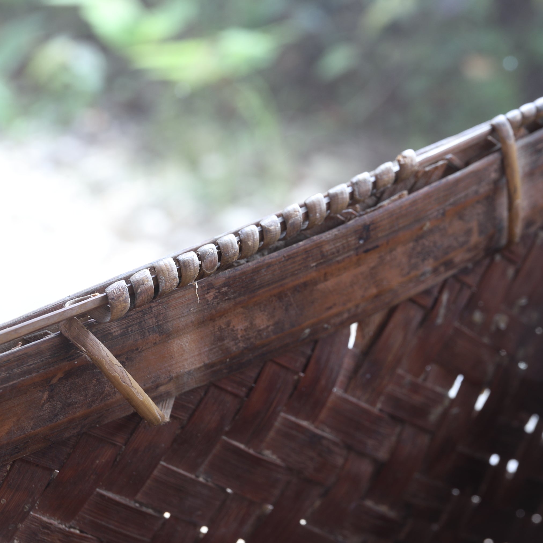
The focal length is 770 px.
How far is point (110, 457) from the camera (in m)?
0.258
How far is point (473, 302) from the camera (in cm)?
30.9
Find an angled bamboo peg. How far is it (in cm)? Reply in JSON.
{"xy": [113, 371], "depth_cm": 23.5}
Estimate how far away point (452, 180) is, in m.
0.281
